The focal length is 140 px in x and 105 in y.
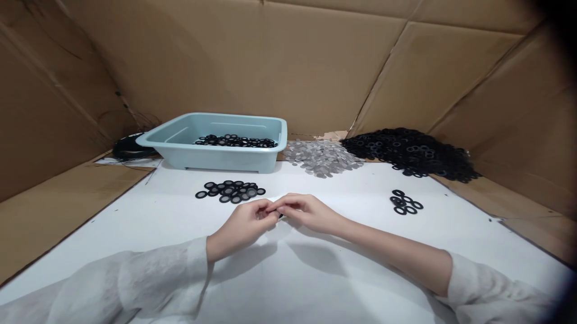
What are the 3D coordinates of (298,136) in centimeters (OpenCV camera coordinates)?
(6.5, -12.1, 57.7)

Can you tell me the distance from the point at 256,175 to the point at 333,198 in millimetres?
203

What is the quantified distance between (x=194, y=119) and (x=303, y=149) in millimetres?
371

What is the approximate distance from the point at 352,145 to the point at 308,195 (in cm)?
40.2

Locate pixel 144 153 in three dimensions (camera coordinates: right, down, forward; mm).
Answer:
(-367, -21, 385)

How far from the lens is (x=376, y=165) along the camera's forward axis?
47.8 centimetres

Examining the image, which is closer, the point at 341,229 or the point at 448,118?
the point at 341,229

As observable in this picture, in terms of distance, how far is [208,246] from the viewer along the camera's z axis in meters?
0.186

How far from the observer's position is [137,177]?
0.347 meters

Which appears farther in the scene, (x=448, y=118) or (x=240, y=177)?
(x=448, y=118)

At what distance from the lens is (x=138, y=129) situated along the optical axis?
1.598ft

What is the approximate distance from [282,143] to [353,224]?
0.783ft

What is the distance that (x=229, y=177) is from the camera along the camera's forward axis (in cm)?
36.7

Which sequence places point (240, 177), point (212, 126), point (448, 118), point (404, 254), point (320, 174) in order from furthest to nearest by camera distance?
1. point (448, 118)
2. point (212, 126)
3. point (320, 174)
4. point (240, 177)
5. point (404, 254)

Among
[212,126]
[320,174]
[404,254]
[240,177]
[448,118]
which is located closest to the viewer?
[404,254]

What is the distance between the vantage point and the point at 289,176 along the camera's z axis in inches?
15.56

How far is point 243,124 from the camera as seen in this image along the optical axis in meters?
0.501

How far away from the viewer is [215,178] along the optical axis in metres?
0.363

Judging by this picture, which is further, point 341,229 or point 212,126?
point 212,126

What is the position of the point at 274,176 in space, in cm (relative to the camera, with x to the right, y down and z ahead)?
(-2.0, 6.2, 38.8)

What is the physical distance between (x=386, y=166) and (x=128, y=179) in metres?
0.721

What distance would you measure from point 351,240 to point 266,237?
0.443 feet

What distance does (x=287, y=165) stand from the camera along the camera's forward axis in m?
0.437
